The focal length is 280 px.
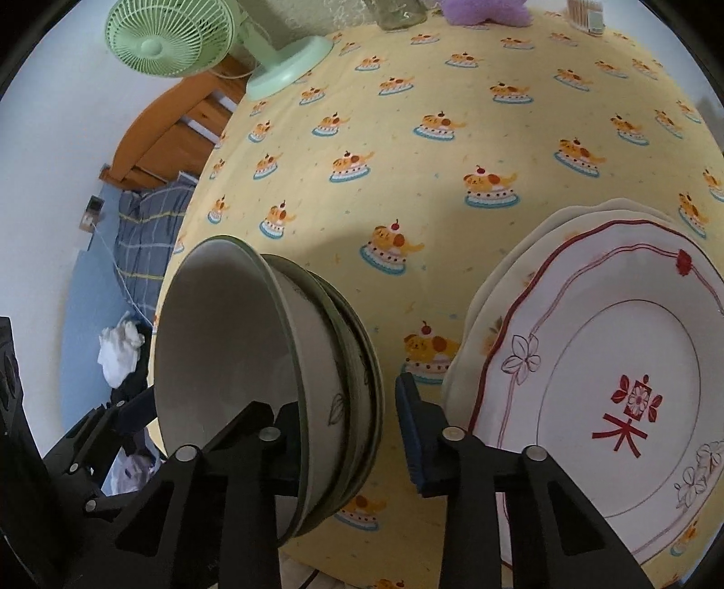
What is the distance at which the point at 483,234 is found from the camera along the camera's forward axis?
157mm

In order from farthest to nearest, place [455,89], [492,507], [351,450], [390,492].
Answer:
1. [455,89]
2. [390,492]
3. [351,450]
4. [492,507]

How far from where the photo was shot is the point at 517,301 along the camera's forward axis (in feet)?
0.316

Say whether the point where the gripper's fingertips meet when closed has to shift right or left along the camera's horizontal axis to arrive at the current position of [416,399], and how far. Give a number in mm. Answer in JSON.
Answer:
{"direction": "right", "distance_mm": 20}

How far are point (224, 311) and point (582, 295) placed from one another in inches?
6.56

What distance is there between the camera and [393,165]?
0.639 ft

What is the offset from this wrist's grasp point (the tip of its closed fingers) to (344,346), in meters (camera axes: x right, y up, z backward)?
(-0.006, 0.025, 0.040)

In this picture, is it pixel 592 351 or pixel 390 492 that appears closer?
pixel 592 351

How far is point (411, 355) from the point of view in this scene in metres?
0.163

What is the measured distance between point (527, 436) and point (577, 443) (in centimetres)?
3.2

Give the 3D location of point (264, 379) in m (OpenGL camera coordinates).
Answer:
(-0.051, -0.037, -0.141)

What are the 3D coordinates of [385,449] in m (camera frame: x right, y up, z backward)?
(0.016, -0.086, -0.157)

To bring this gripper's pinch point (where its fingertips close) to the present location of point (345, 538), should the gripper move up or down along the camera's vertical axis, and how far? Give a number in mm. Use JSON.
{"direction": "down", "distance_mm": 128}

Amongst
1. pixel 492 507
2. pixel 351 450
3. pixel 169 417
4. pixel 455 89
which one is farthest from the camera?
pixel 455 89

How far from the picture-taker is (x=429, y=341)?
16.0 centimetres

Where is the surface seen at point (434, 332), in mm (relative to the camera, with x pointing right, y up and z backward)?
(44, -13, -160)

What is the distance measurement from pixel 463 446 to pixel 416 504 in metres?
0.105

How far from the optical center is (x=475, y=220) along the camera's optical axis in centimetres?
16.0

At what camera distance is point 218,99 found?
487 millimetres

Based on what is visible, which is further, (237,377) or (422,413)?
(237,377)

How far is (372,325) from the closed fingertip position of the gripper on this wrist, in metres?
0.056

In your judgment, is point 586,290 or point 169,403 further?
point 169,403

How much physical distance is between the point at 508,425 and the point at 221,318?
0.462 ft

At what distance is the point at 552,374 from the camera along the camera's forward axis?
103mm

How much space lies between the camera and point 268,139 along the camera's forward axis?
0.278 metres

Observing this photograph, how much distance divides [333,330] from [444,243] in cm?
11.0

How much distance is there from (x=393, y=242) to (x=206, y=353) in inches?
5.33
